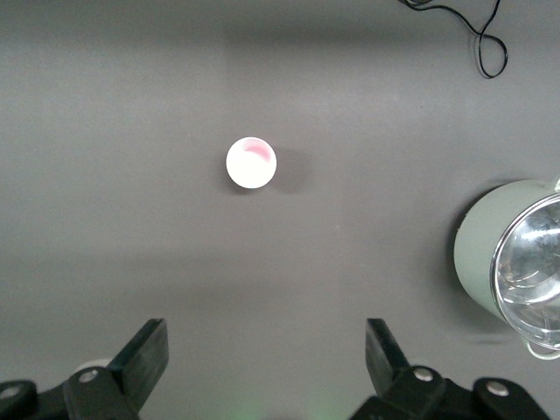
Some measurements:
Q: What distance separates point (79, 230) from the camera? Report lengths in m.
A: It's 0.606 meters away.
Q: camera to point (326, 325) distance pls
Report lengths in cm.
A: It's roughly 64.3 centimeters from the lens.
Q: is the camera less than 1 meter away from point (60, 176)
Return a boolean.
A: True
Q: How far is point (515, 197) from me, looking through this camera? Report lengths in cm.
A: Maybe 53.3 centimeters.
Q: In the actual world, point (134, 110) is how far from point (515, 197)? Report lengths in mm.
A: Around 641 millimeters.
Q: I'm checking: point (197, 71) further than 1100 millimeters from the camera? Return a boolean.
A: False
